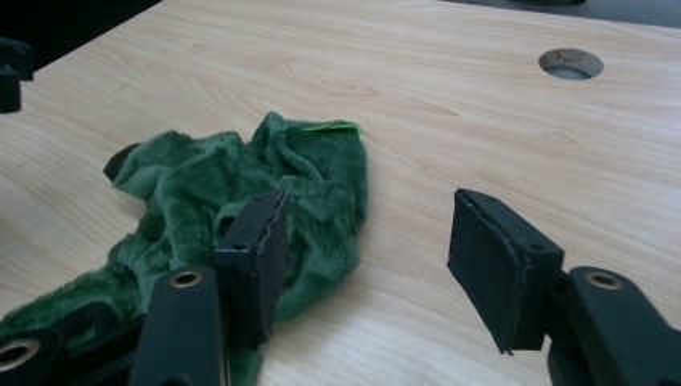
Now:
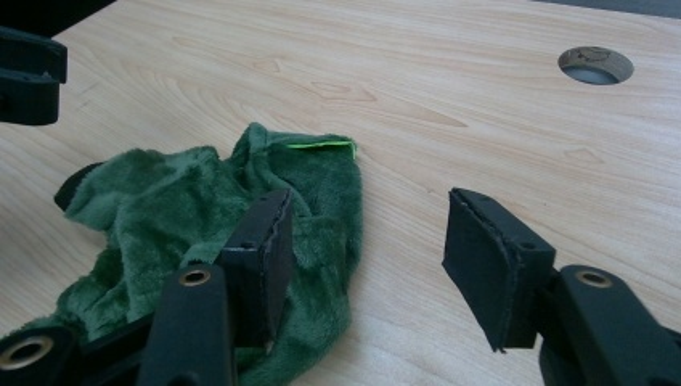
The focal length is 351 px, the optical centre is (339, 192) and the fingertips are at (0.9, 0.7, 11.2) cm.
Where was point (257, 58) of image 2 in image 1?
[271, 61]
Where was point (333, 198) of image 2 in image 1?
[342, 170]
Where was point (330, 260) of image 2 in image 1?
[342, 211]
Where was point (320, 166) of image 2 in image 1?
[331, 144]
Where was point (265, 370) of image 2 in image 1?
[290, 296]
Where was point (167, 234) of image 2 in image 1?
[201, 198]
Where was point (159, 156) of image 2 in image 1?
[190, 139]
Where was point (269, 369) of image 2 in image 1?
[292, 294]
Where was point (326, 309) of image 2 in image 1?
[340, 247]
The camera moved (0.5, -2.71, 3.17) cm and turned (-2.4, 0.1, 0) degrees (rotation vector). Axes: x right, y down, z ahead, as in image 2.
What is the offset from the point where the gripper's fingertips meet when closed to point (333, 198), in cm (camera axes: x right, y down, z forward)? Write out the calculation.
In image 1: (342, 170)
Lens distortion: small
With the camera's turn undone = (342, 170) rotated by (2.4, -0.1, 0) degrees = (341, 155)
Disparity in y = 155 − 198 = -43 px
Pixels from centre = 155 − 192 = -37 px
Depth = (focal length × move down − pixels from centre × move ahead) ÷ disparity = (351 × (-2.71) − (-37) × 3.17) ÷ (-43) = (-951.21 − (-117.29)) ÷ (-43) = -833.92 ÷ (-43) = 19.4 cm
Right of the camera = (x − centre x) × depth ÷ focal length = (333 − 339) × 19.4 ÷ 351 = -0.3 cm
Down from the camera = (y − centre y) × depth ÷ focal length = (198 − 192) × 19.4 ÷ 351 = 0.3 cm
Offset = (right, down, depth) − fingertips = (-0.3, 0.3, 19.4) − (0.9, 0.7, 11.2) = (-1.2, -0.4, 8.2) cm
Between the fingers? no
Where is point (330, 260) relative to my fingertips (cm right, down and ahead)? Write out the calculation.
In image 1: (342, 211)
Lens distortion: small
With the camera's turn undone = (342, 211) rotated by (2.4, -0.1, 0) degrees = (341, 196)
Disparity in y = 196 − 260 = -64 px
Pixels from centre = 196 − 192 = 4 px
Depth = (focal length × move down − pixels from centre × move ahead) ÷ disparity = (351 × (-2.71) − 4 × 3.17) ÷ (-64) = (-951.21 − 12.68) ÷ (-64) = -963.89 ÷ (-64) = 15.1 cm
Right of the camera = (x − centre x) × depth ÷ focal length = (330 − 339) × 15.1 ÷ 351 = -0.4 cm
Down from the camera = (y − centre y) × depth ÷ focal length = (260 − 192) × 15.1 ÷ 351 = 2.9 cm
Offset = (right, down, depth) − fingertips = (-0.4, 2.9, 15.1) − (0.9, 0.7, 11.2) = (-1.3, 2.2, 3.9) cm
Between the fingers? no
